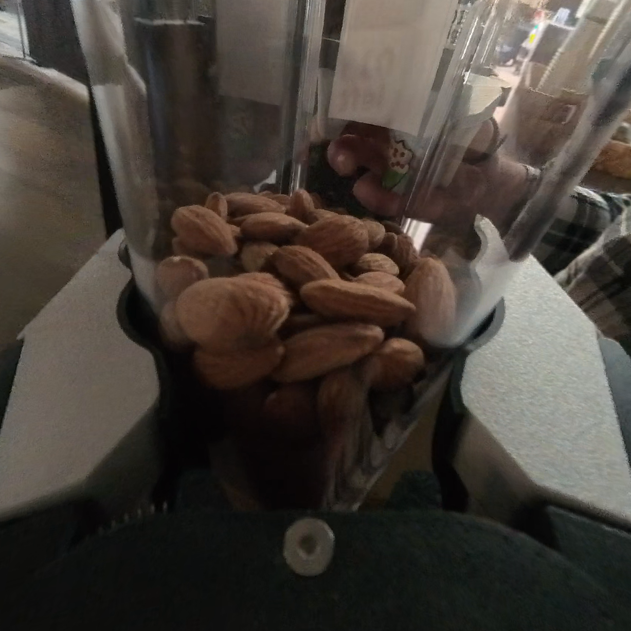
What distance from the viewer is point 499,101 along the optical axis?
6.3 cm

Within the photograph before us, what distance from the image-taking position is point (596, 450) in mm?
67

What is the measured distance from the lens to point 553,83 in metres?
0.058

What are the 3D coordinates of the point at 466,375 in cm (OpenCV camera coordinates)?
(2.7, 1.0, 7.8)

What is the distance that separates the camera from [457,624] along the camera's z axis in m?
0.048

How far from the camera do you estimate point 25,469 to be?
0.212 ft

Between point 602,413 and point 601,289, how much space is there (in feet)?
0.761

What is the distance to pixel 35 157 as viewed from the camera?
226.8 cm

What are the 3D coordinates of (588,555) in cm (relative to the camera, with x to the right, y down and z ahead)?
(3.4, 2.9, 5.7)

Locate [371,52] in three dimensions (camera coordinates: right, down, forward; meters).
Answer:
(0.009, -0.044, 0.063)

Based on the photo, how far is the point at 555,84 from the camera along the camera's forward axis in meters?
0.058

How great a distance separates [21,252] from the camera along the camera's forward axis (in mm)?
1751

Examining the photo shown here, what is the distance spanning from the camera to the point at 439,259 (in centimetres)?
8.2
